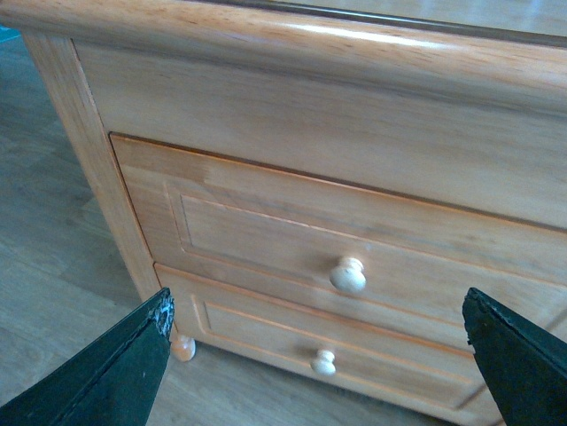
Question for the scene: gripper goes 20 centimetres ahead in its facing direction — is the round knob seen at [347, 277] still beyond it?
No
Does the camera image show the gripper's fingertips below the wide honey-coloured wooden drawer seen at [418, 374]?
No.
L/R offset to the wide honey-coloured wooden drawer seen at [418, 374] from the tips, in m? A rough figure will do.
0.12 metres right, roughly.
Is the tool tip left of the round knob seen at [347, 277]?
Yes
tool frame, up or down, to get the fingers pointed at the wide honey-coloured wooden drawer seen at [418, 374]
The gripper should go down.
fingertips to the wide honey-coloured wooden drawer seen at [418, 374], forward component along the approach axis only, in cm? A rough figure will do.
I'd say 15 centimetres.
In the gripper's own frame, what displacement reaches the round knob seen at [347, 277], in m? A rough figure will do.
You'd move 0.04 metres right, 0.09 metres down and 0.12 metres forward.
